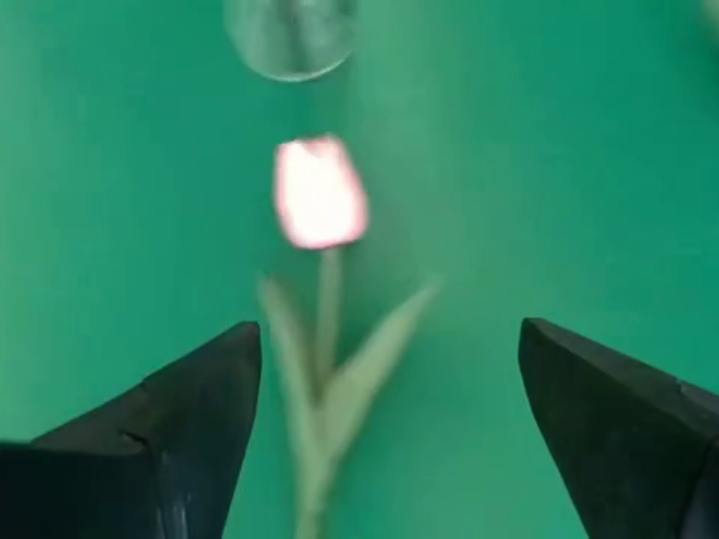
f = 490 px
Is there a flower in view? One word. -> Yes
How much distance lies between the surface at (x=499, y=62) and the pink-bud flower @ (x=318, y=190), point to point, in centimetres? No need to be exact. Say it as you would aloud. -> eleven centimetres
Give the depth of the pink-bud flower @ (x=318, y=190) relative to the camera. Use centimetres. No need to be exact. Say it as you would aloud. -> twenty centimetres
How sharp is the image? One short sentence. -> The image is blurry, with soft edges on the objects.
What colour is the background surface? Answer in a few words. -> Green
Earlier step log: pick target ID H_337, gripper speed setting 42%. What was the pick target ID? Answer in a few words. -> H_337
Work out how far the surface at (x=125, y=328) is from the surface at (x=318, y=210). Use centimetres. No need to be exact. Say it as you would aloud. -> ten centimetres
